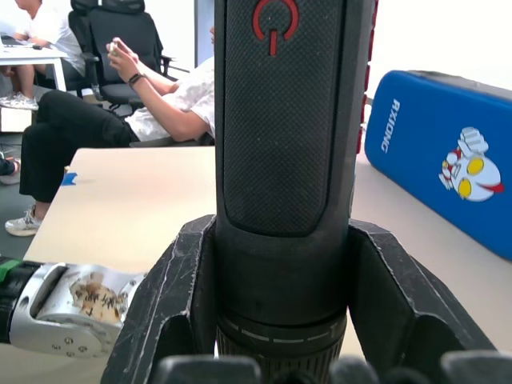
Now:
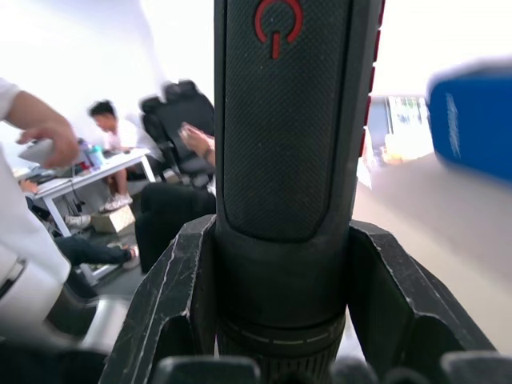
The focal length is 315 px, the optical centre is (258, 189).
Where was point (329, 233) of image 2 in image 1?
on the gripper
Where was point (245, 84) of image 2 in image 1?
on the gripper
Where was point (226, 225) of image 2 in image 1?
on the gripper
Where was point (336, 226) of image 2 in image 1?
on the gripper
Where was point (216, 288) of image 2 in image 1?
on the gripper
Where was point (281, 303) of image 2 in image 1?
on the gripper
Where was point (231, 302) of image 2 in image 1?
on the gripper
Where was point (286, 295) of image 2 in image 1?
on the gripper
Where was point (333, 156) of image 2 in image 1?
on the gripper
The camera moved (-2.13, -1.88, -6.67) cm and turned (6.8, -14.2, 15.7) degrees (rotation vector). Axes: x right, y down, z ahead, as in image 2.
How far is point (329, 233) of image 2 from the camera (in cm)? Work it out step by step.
Same point in image 1: it moves with the camera, so can't triangulate
Estimated depth: about 6.8 cm
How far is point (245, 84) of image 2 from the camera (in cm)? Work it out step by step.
Same point in image 1: it moves with the camera, so can't triangulate
Estimated depth: about 6.0 cm
